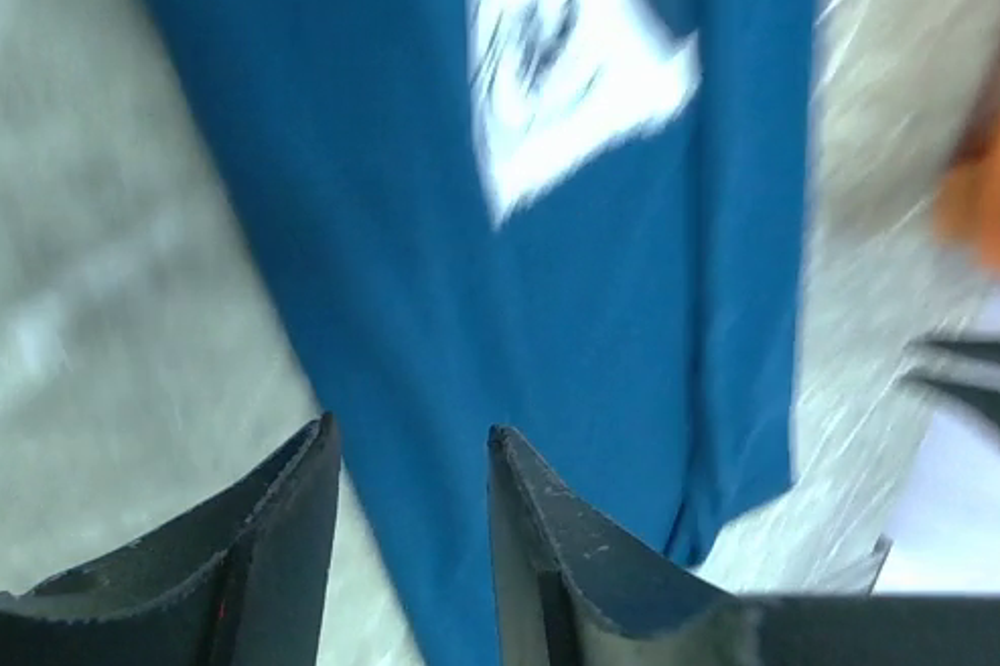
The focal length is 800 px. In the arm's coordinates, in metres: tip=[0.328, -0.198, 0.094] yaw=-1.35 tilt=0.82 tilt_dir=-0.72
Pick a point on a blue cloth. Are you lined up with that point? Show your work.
Blue cloth: pixel (497, 96)
Going straight down, the gripper lands at: (222, 314)
Offset right in the picture ≈ 0.088 m
Offset up in the picture ≈ 0.047 m
Picture right, in the arm's axes = (cos(yaw), sin(yaw)) = (cos(-1.35), sin(-1.35)) = (0.219, -0.976)
Picture up, in the arm's axes = (-sin(yaw), cos(yaw)) = (0.976, 0.219)
Move = offset right × picture right + offset up × picture up = 0.088 × (0.219, -0.976) + 0.047 × (0.976, 0.219) = (0.065, -0.076) m
Target = tip + move = (0.328, -0.198) + (0.065, -0.076) = (0.393, -0.274) m
Length of the move = √(0.065² + (-0.076)²) = 0.100 m
Lined up (within 0.02 m)? 0.100 ≥ 0.02, so no
